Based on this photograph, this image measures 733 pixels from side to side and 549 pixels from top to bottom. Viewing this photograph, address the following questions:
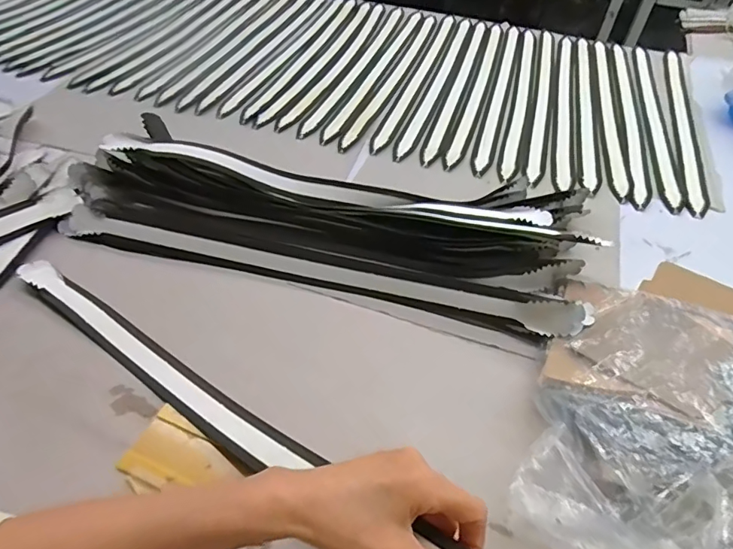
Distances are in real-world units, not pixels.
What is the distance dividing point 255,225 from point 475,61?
686 millimetres

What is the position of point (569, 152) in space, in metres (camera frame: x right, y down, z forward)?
(0.323, -0.195, 0.769)

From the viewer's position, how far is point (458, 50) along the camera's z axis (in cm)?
104.6

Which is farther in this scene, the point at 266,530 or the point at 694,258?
the point at 694,258

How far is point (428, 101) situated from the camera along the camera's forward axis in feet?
2.83

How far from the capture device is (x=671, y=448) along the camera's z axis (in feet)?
1.23

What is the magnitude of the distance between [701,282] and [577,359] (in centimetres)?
25.1

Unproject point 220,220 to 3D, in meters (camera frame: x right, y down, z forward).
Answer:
(-0.169, -0.062, 0.560)

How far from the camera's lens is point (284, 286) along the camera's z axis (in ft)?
1.77

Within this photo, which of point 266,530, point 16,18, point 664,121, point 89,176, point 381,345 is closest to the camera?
point 266,530

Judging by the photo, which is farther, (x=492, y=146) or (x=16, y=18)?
(x=16, y=18)

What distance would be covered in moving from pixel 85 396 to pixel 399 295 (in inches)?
12.52

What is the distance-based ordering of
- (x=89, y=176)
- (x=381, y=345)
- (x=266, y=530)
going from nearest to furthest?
(x=266, y=530) → (x=381, y=345) → (x=89, y=176)

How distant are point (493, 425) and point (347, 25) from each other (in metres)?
0.97

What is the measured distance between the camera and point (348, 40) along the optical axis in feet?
3.40

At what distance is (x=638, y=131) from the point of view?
0.83 meters

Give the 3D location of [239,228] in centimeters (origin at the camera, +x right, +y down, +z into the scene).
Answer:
(-14.7, -5.4, 55.9)

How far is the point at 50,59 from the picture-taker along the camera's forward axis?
90.5 centimetres

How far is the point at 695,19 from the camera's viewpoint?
1.32m

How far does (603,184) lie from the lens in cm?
71.1

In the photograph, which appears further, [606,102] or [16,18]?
[16,18]

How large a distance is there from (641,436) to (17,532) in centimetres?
42.8

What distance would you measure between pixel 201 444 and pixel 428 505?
21.6cm
